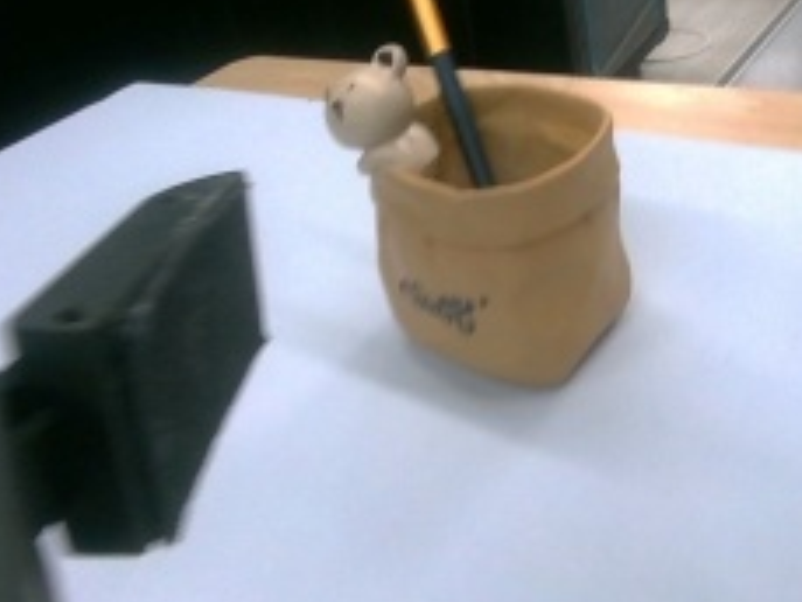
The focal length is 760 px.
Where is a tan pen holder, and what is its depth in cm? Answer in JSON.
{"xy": [502, 239], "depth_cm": 21.4}
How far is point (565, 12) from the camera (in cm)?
154.8
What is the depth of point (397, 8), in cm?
147.7
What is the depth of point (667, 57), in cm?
221.4
